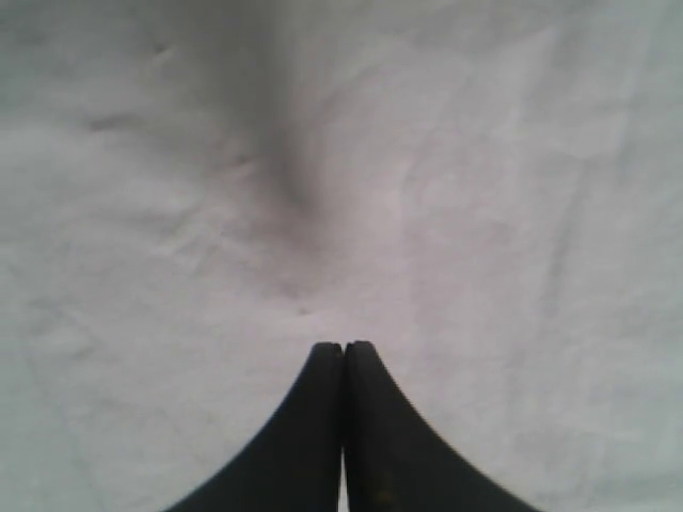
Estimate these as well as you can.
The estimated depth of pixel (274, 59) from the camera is 0.139 metres.
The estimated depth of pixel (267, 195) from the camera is 0.148 metres.
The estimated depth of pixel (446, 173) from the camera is 0.146 metres.
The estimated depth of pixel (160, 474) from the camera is 0.170 metres.
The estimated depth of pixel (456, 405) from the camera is 0.162 metres.
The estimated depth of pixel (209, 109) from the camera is 0.143 metres.
